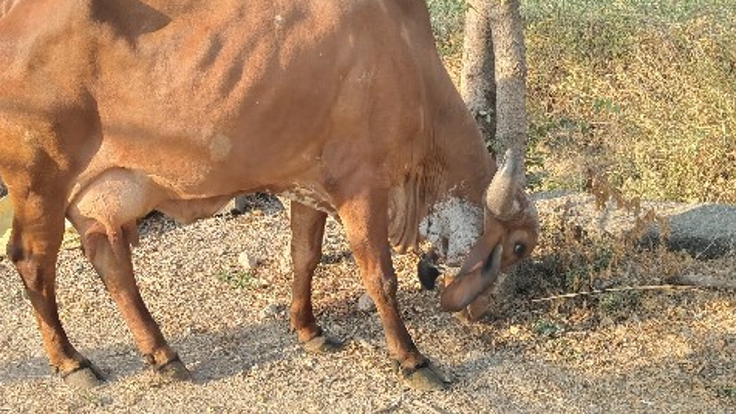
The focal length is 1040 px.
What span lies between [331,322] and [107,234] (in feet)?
4.81

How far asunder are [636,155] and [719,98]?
0.90m

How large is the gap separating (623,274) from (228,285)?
8.10 ft

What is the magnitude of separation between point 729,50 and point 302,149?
20.6 ft

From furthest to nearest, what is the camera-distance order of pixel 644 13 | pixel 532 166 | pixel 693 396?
pixel 644 13, pixel 532 166, pixel 693 396

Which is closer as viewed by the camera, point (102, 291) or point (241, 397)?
point (241, 397)

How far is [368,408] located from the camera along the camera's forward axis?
505 centimetres

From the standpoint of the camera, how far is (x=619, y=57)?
438 inches

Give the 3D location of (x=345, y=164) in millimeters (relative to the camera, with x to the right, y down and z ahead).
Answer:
(-112, -214, 5229)

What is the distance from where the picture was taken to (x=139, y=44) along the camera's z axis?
5076 millimetres

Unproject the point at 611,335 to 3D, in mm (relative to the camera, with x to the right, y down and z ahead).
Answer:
(1321, 700, 5653)

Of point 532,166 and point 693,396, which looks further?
point 532,166

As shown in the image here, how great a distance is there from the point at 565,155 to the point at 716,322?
4.55 m

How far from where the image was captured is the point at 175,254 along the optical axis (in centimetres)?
725

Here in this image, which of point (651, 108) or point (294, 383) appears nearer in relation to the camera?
point (294, 383)

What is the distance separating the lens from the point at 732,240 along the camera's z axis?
256 inches

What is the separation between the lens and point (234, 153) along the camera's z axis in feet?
17.0

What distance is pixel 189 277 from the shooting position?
6824 mm

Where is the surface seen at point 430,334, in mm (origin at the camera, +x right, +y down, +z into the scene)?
(352, 716, 5855)

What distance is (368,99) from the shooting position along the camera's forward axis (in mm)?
5208

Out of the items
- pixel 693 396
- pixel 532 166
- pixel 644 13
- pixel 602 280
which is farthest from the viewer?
pixel 644 13

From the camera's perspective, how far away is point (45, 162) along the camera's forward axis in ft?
16.8

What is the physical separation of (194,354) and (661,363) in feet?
8.12
